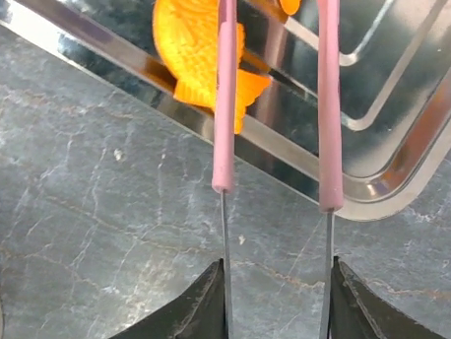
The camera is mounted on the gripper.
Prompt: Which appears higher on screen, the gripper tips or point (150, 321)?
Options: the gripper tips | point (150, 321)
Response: the gripper tips

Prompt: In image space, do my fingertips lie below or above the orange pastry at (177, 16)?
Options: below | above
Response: below

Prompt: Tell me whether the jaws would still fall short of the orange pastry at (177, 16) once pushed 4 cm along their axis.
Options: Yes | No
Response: Yes

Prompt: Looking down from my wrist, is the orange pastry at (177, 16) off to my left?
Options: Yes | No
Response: Yes

